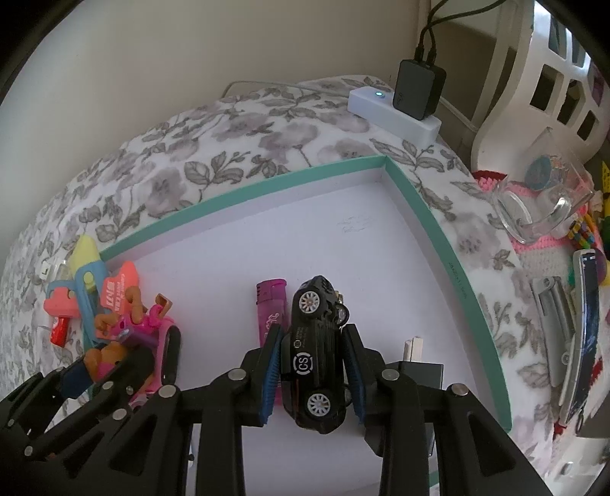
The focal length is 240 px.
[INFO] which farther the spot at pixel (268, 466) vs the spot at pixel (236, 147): the spot at pixel (236, 147)
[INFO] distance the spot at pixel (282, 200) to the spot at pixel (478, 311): 16.7 centimetres
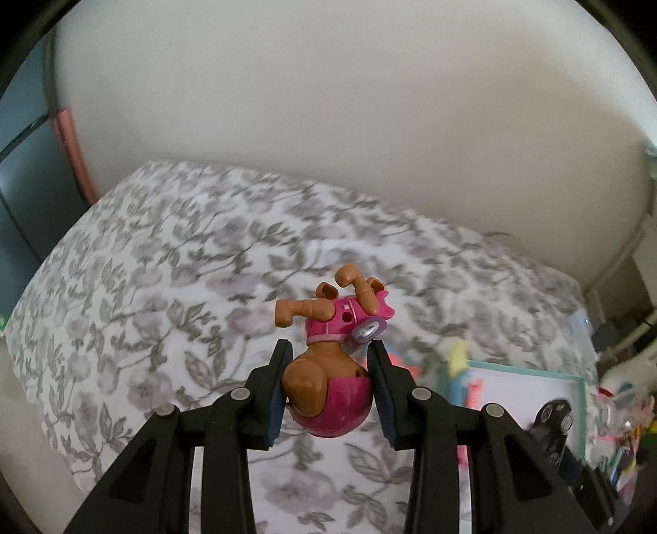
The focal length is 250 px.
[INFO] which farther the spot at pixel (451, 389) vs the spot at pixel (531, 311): the spot at pixel (531, 311)
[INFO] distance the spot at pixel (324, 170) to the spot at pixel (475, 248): 34.4 centimetres
